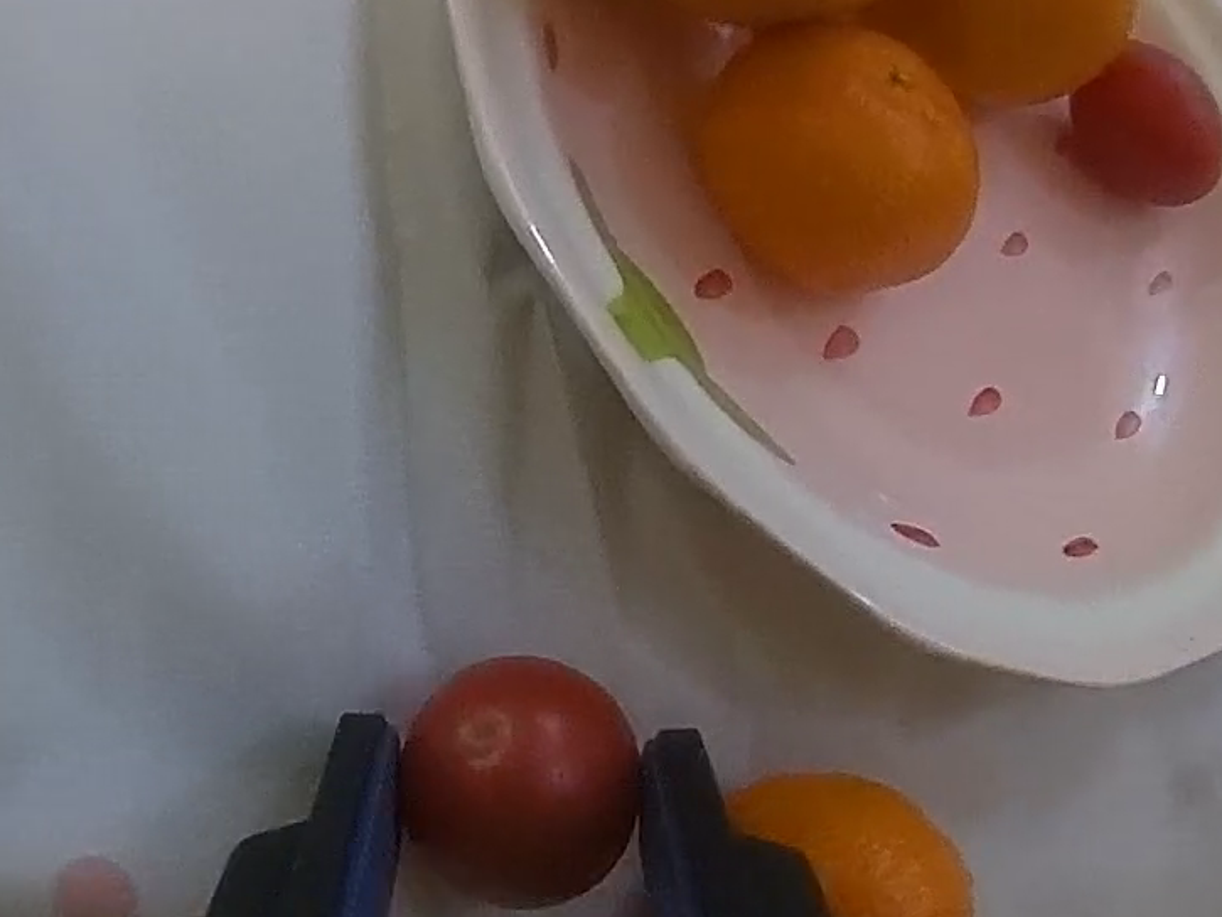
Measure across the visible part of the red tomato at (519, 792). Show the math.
Physical size: about 3.0 cm
Edges: (519, 656), (519, 907)
Size in the image = 907 - 656 = 251 px
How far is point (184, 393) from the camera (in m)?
0.121
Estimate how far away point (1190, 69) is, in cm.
17.0
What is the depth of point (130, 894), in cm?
11.0
